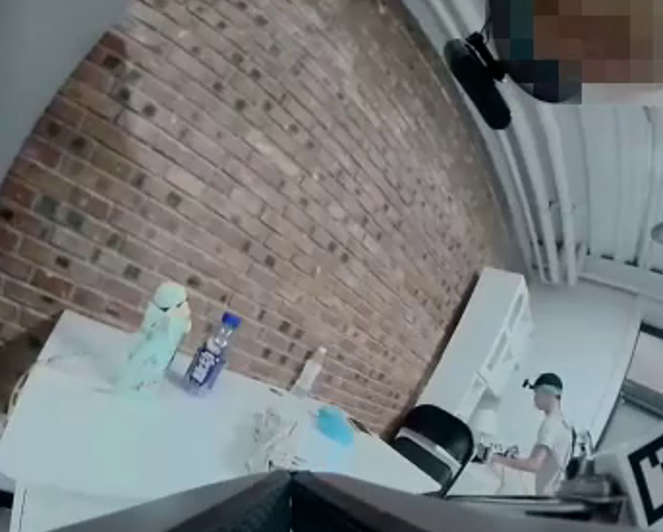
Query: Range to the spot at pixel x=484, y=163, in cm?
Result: 180.7
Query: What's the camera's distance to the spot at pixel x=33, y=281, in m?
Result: 0.510
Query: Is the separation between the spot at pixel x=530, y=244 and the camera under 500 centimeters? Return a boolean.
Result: true
